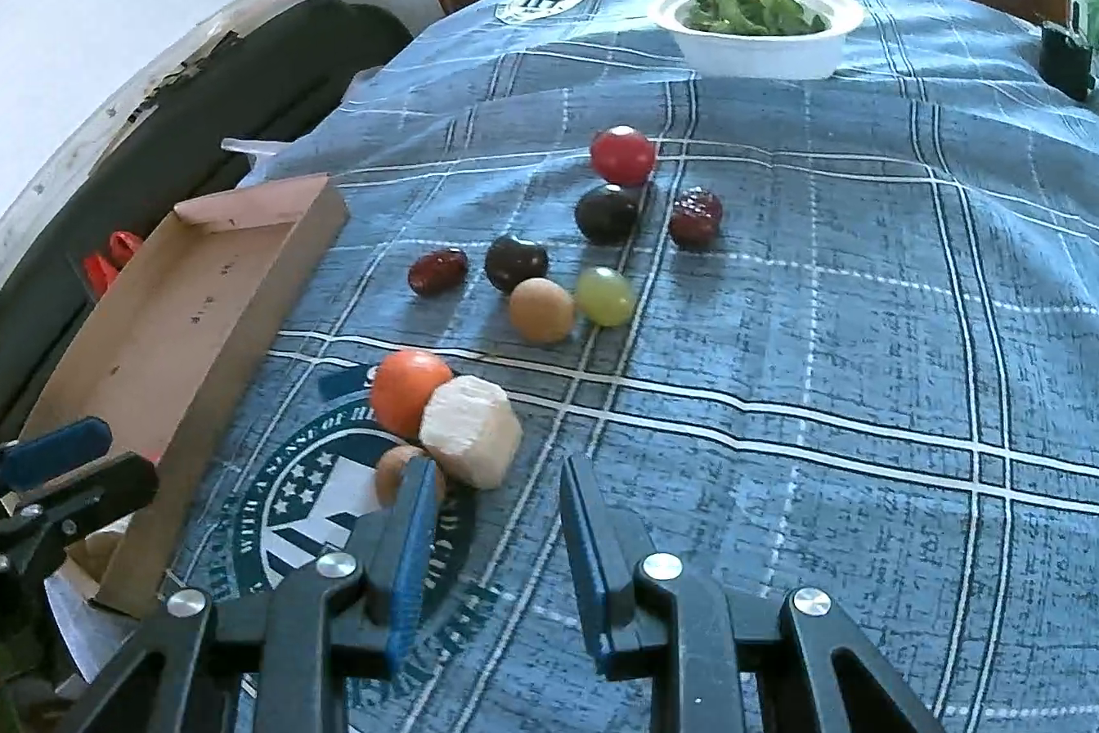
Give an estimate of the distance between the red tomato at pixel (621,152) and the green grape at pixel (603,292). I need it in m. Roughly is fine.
0.09

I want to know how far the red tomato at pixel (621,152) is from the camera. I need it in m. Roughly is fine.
0.23

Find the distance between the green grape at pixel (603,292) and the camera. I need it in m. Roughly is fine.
0.19

